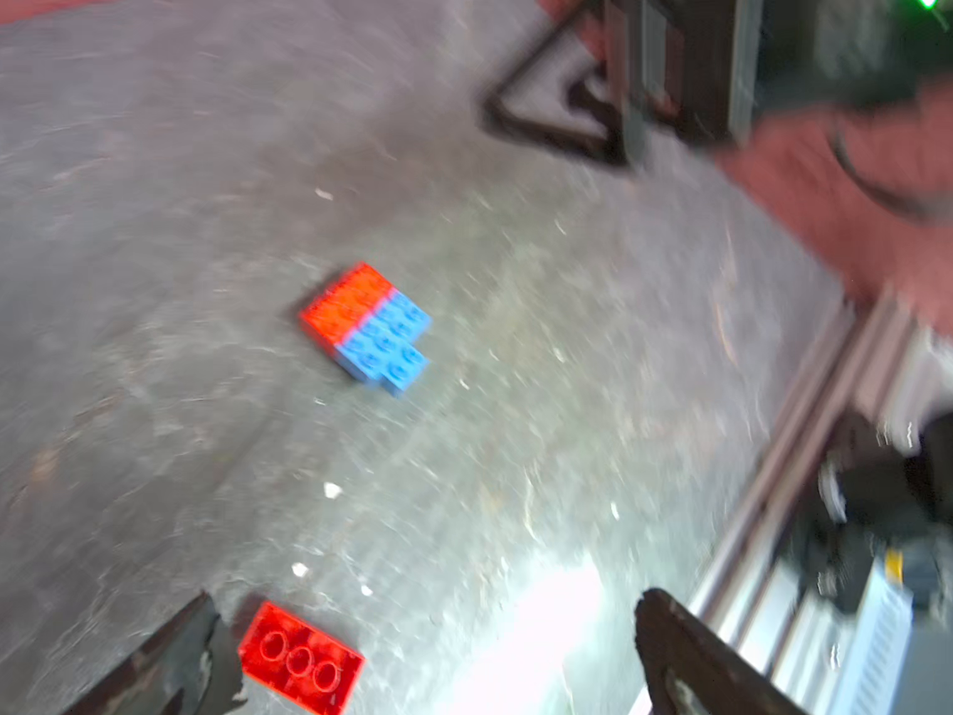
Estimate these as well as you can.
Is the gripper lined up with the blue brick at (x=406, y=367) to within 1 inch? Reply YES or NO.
NO
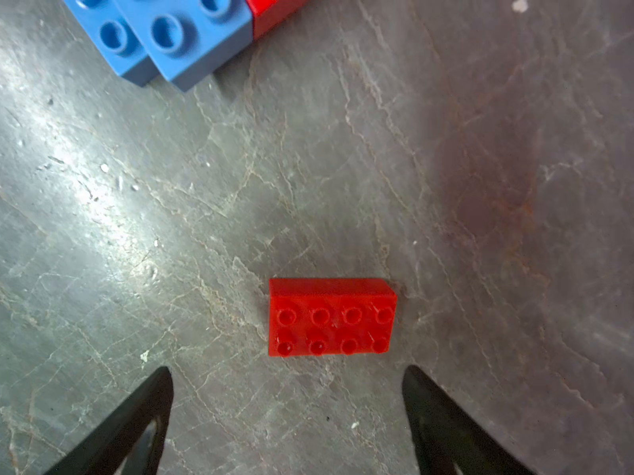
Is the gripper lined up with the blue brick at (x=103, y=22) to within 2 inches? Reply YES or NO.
NO
